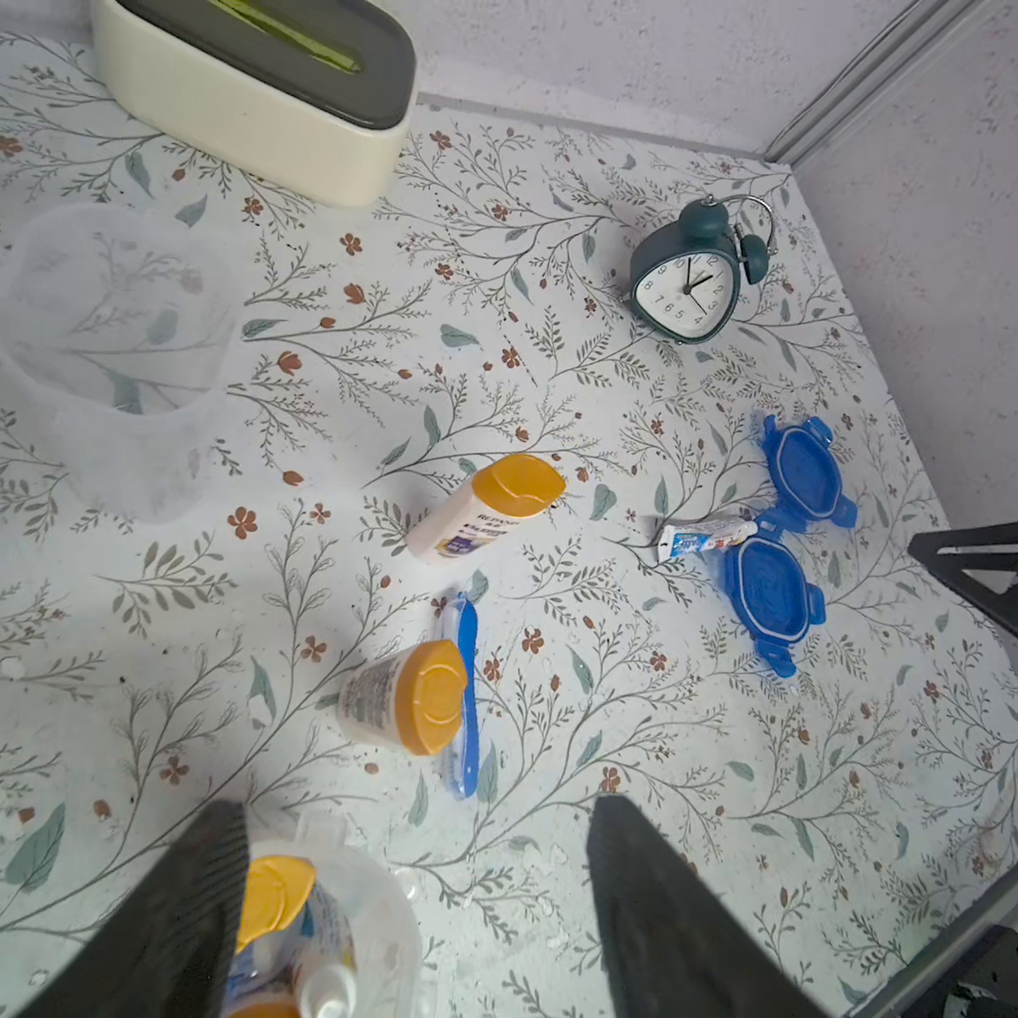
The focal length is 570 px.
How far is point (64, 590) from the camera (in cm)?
28.4
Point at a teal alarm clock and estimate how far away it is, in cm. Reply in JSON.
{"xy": [696, 260], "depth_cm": 45.9}
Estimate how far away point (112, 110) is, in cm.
36.6
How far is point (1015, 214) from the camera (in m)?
0.558
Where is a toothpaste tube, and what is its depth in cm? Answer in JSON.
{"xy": [685, 539], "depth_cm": 42.8}
